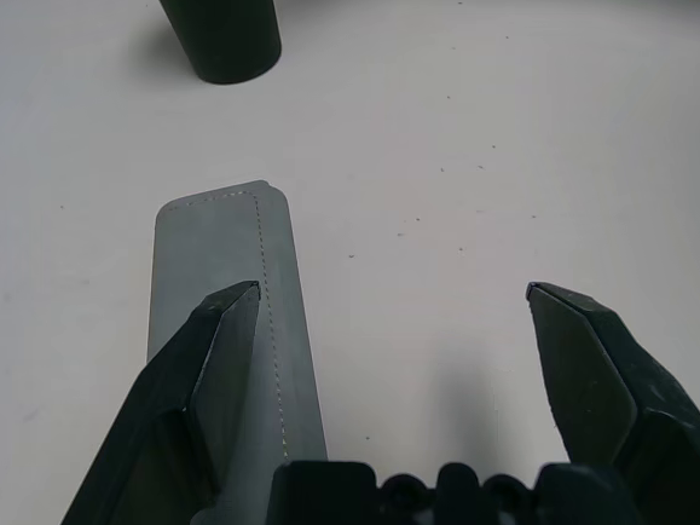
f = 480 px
> Would the case located at (221, 251) be more than 100 millimetres from the camera in this shot? (yes/no)
Yes
> The case located at (221, 251) from the point at (675, 176), distance in mm? No need to be exact.
Approx. 203 millimetres
> which one is more distant the point at (635, 404) or the point at (525, 471)
The point at (525, 471)
